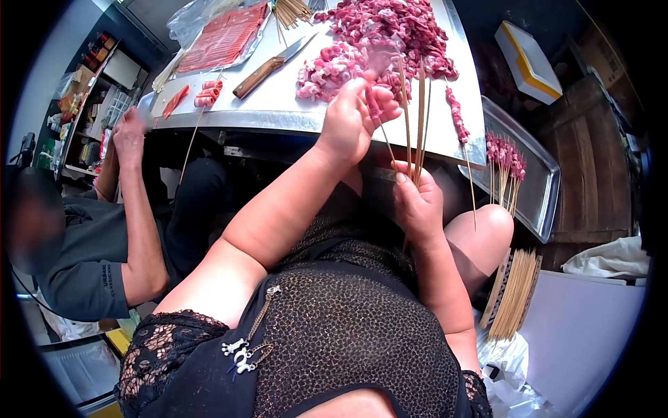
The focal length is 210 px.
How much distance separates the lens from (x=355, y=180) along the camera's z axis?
1.770ft

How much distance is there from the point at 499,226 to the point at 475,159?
0.14m

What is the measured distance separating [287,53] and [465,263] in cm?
54.8

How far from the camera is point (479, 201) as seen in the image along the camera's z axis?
2.658 ft

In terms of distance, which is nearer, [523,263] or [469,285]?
[469,285]

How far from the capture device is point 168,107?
15.78 inches

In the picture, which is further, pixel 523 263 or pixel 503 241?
pixel 523 263

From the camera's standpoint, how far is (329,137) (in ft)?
0.81

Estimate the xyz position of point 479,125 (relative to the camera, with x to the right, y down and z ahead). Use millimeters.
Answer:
(280, -145, 312)

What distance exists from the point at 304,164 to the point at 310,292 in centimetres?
15.2

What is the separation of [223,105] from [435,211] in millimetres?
443

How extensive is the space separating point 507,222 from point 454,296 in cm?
18.7

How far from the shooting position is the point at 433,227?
0.27 metres

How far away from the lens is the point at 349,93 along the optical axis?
23.4cm

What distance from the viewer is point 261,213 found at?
0.27 metres

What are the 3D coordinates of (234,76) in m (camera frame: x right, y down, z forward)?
(-0.218, -0.283, 0.387)

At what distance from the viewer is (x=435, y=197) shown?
280 mm

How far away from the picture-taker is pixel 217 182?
0.41 metres

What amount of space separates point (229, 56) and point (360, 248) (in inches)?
20.99

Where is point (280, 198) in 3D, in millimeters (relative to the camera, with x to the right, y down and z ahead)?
(-63, -4, 262)
